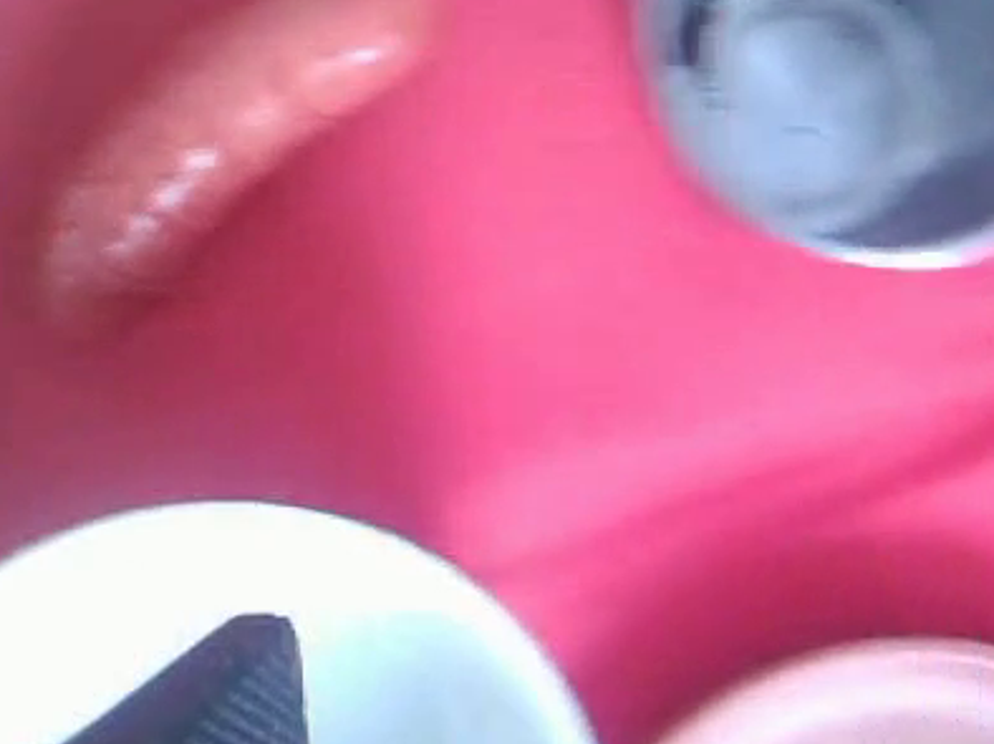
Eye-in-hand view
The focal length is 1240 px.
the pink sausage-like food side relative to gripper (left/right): left
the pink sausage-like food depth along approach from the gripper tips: 127 mm
